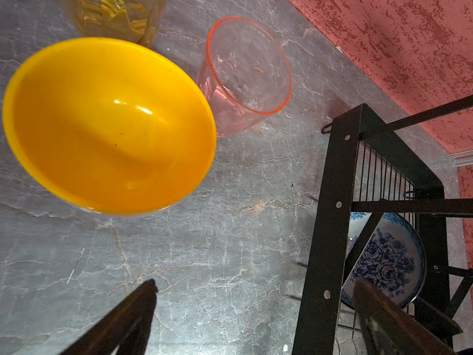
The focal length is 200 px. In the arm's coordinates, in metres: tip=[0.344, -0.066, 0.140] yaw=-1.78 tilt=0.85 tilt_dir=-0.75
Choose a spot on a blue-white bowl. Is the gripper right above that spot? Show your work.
Blue-white bowl: at (385, 261)
Spot straight below the gripper: (188, 257)
Gap right in the picture ≈ 0.215 m
Gap up in the picture ≈ -0.013 m
Picture right, in the arm's axes = (cos(yaw), sin(yaw)) = (cos(-1.78), sin(-1.78)) = (-0.208, -0.978)
Picture up, in the arm's axes = (-sin(yaw), cos(yaw)) = (0.978, -0.208)
Move = gap right * picture right + gap up * picture up = 0.215 * (-0.208, -0.978) + (-0.013) * (0.978, -0.208) = (-0.057, -0.208) m
New position = tip + move = (0.344, -0.066) + (-0.057, -0.208) = (0.287, -0.274) m
Distance to move = sqrt((-0.057)^2 + (-0.208)^2) = 0.216 m
Lined up (within 0.02 m)? 0.216 >= 0.02, so no
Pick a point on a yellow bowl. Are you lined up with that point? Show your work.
Yellow bowl: at (108, 123)
Spot straight below the gripper: (188, 257)
Gap right in the picture ≈ -0.078 m
Gap up in the picture ≈ 0.105 m
Picture right, in the arm's axes = (cos(yaw), sin(yaw)) = (cos(-1.78), sin(-1.78)) = (-0.208, -0.978)
Picture up, in the arm's axes = (-sin(yaw), cos(yaw)) = (0.978, -0.208)
Move = gap right * picture right + gap up * picture up = -0.078 * (-0.208, -0.978) + 0.105 * (0.978, -0.208) = (0.119, 0.054) m
New position = tip + move = (0.344, -0.066) + (0.119, 0.054) = (0.463, -0.012) m
Distance to move = sqrt(0.119^2 + 0.054^2) = 0.131 m
Lined up (within 0.02 m)? 0.131 >= 0.02, so no
